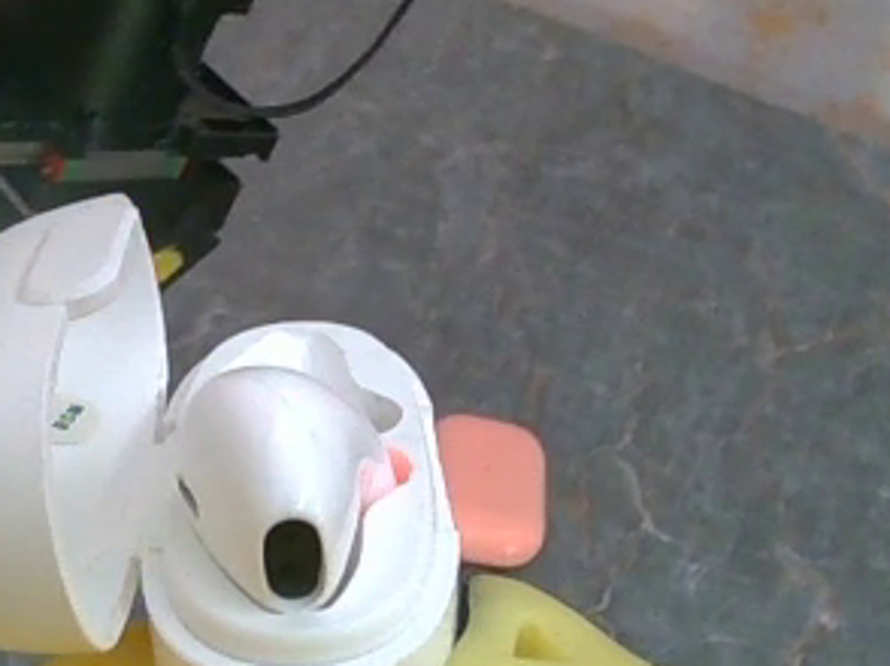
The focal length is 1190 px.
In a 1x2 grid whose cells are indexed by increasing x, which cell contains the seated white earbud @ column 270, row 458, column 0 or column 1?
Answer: column 0
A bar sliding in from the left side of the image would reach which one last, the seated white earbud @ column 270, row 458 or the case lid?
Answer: the seated white earbud
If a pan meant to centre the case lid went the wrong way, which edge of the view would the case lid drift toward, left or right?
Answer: left
